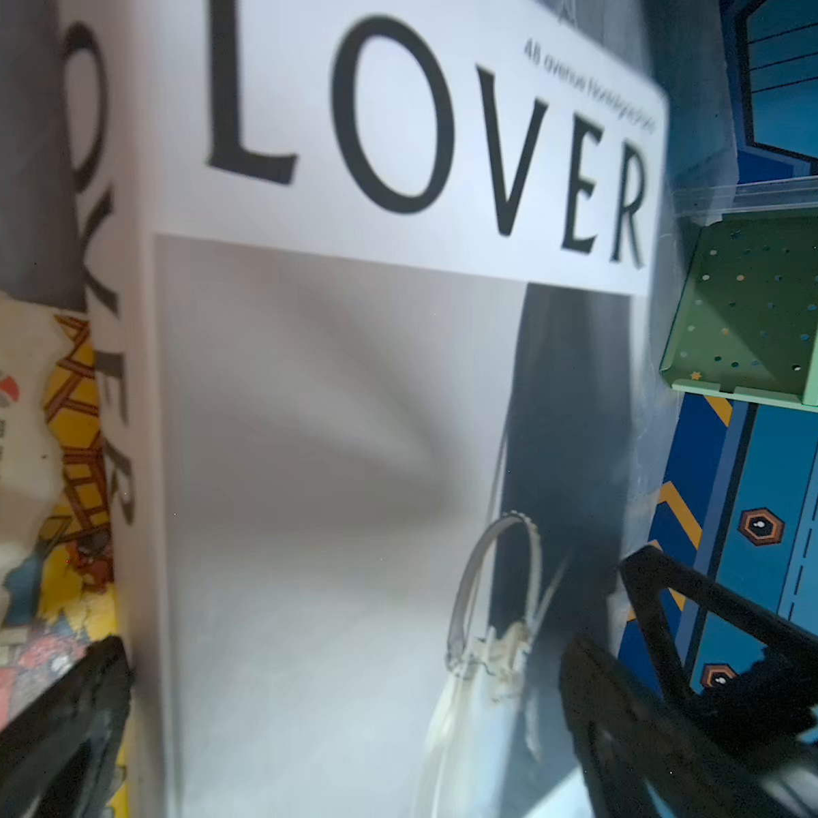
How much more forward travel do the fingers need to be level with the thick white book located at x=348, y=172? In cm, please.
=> approx. 3 centimetres
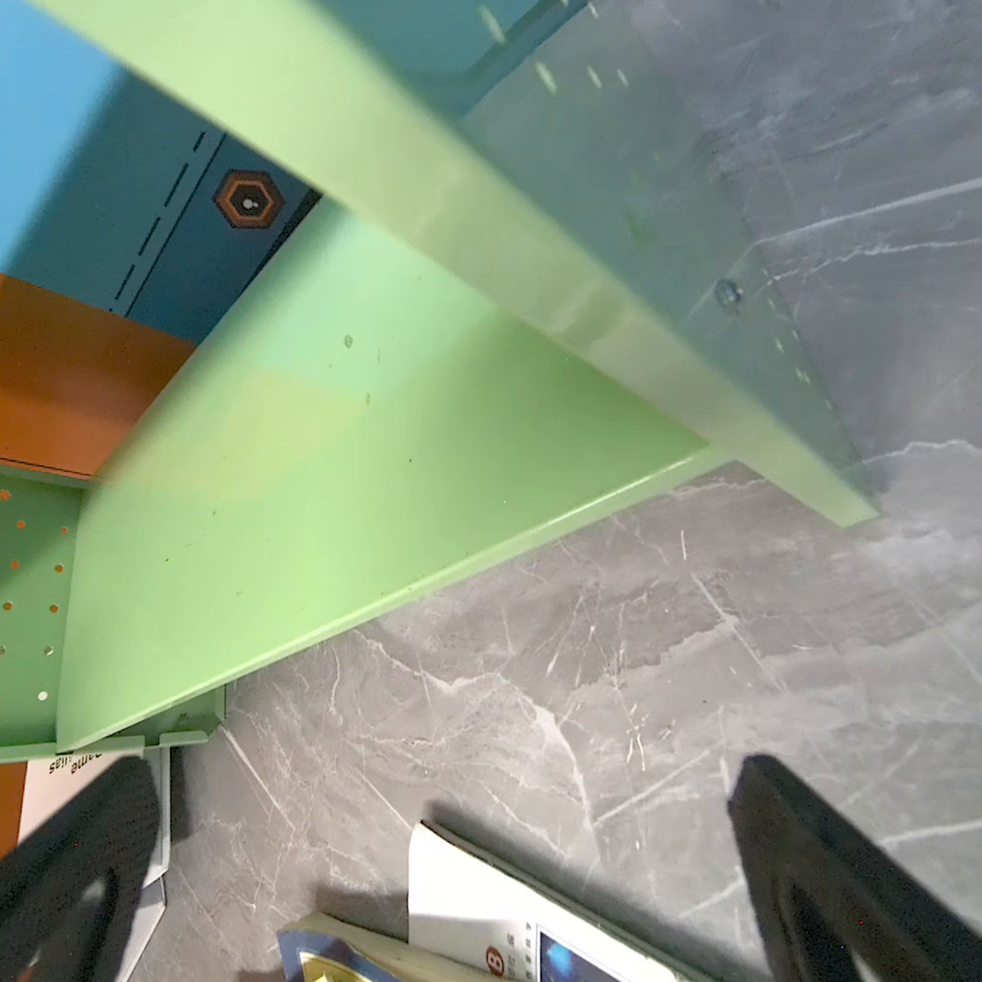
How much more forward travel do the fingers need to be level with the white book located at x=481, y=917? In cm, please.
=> approx. 9 centimetres
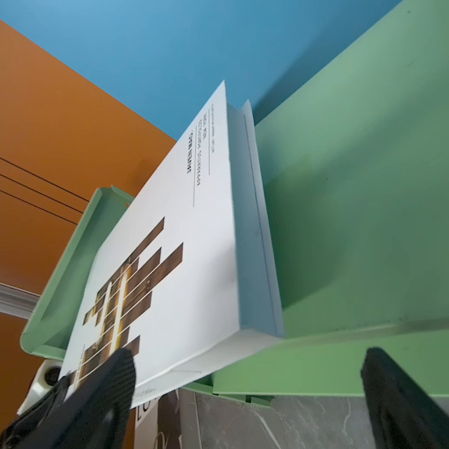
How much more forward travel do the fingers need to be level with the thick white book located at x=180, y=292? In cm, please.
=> approx. 6 centimetres
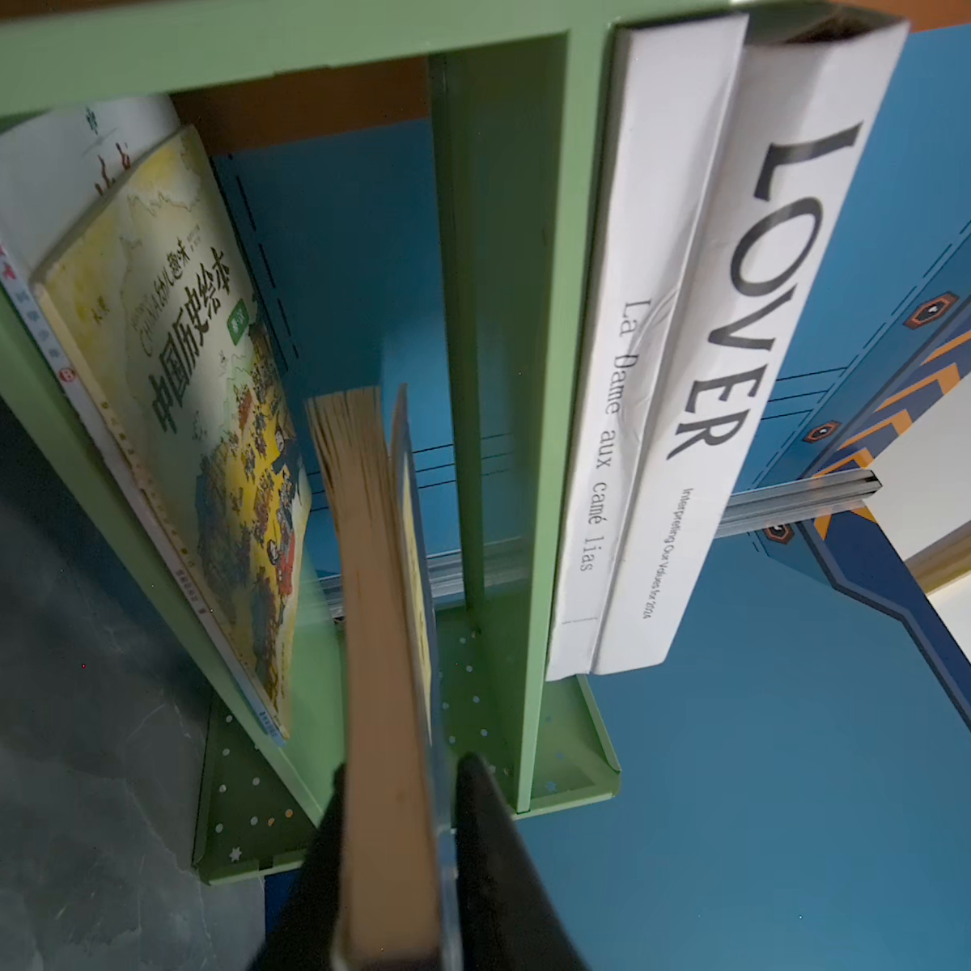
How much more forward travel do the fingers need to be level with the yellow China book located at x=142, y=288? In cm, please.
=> approx. 15 centimetres
